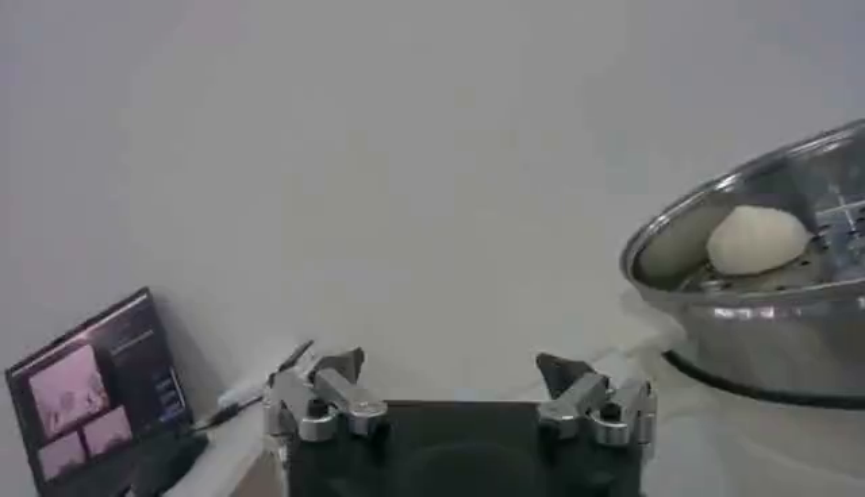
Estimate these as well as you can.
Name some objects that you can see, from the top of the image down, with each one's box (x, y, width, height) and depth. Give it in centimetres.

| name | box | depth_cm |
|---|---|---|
| metal steamer pot | [620, 120, 245, 289] | 23.4 |
| white steamed bun | [707, 205, 104, 71] | 38.6 |
| black laptop | [5, 288, 187, 209] | 77.8 |

